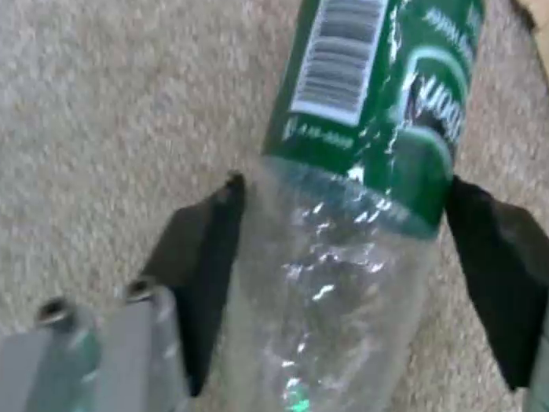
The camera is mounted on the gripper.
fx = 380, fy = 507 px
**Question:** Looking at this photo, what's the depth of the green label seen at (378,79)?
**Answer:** Approximately 10.0 cm

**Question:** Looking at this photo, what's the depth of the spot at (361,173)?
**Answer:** Approximately 10.0 cm

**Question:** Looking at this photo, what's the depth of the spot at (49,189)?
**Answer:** Approximately 13.8 cm

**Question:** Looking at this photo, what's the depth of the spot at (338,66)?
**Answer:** Approximately 10.5 cm

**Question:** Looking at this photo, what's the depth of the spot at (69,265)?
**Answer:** Approximately 13.6 cm

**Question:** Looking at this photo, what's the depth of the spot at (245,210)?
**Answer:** Approximately 12.0 cm

